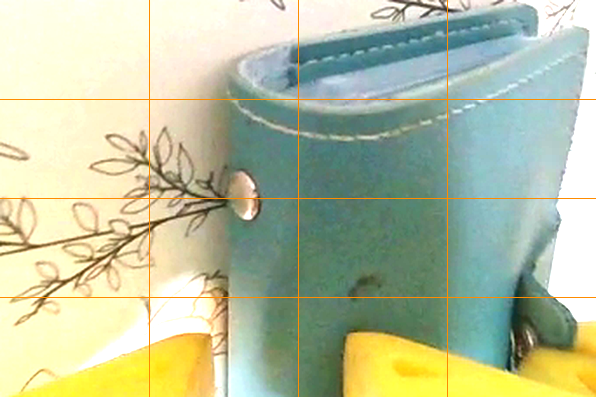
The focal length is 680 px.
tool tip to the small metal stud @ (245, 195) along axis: 7 mm
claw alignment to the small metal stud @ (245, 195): 5 mm to the left; 23 mm up
